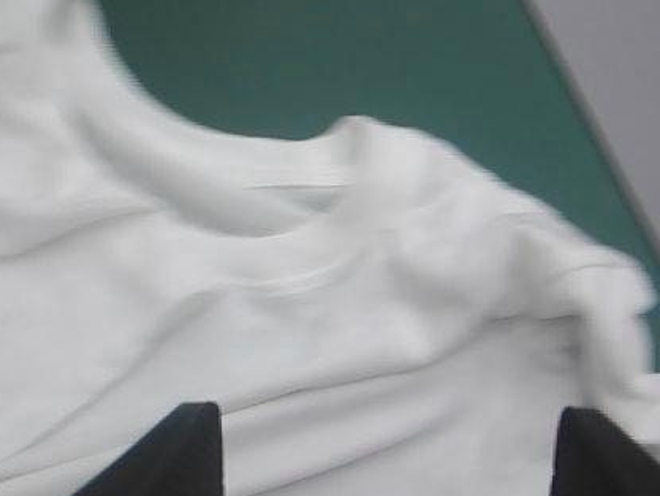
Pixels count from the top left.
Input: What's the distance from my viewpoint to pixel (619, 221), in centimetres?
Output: Approximately 34.1 cm.
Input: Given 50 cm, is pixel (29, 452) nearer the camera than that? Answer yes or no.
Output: yes
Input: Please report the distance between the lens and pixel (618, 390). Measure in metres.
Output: The camera is 0.309 m from pixel (618, 390).
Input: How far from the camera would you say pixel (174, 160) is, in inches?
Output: I'd estimate 13.6 in.
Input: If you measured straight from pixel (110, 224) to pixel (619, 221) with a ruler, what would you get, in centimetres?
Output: roughly 22.2 cm
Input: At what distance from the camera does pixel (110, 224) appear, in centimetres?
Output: Maybe 34.0 cm.
